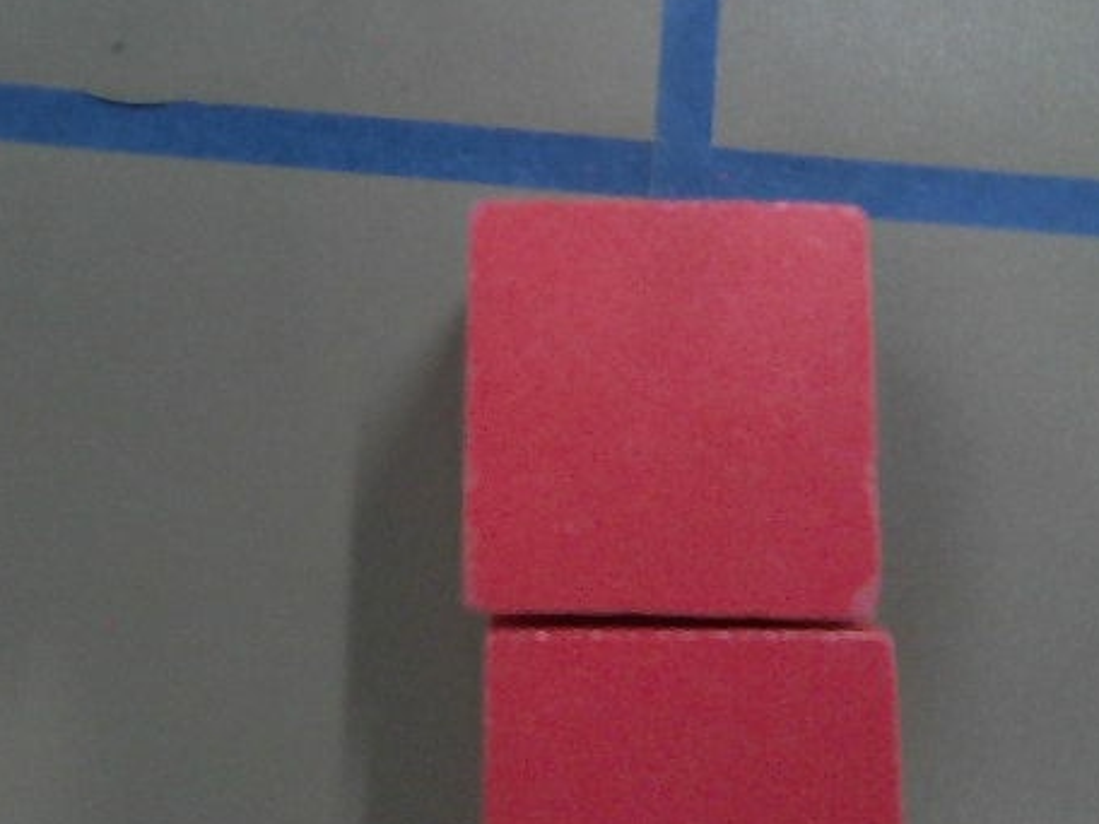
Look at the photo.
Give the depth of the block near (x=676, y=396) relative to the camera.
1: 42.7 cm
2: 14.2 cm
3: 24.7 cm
2
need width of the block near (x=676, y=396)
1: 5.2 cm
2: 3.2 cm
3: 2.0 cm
1
